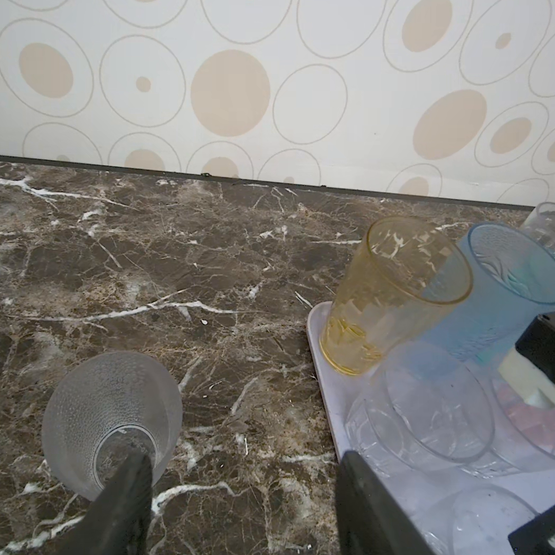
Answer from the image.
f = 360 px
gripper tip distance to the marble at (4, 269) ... 365 millimeters.
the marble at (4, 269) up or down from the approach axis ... Down.
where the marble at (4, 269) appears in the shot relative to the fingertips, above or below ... Above.
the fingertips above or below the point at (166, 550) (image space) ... Above.
